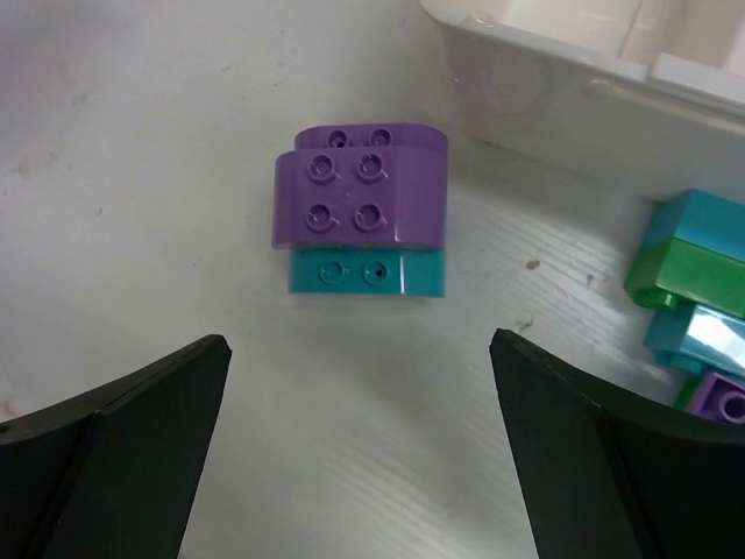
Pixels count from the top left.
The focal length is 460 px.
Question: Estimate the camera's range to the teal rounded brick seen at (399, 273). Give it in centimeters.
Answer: about 16.3 cm

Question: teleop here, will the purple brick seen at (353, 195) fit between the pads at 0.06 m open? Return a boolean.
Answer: true

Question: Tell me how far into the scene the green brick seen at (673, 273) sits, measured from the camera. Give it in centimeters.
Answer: about 16.4 cm

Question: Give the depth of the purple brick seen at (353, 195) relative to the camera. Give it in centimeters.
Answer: about 14.8 cm

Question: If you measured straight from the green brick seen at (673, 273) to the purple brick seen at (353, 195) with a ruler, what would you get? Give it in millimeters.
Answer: about 118 mm

